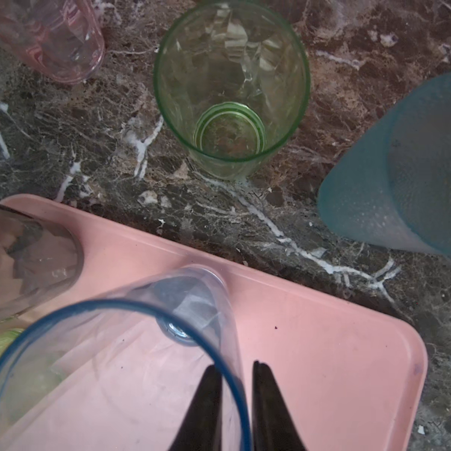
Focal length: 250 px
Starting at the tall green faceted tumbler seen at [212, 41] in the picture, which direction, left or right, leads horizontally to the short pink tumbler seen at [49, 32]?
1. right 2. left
2.
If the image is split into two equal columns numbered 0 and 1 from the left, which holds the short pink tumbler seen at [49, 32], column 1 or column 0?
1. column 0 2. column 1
1.
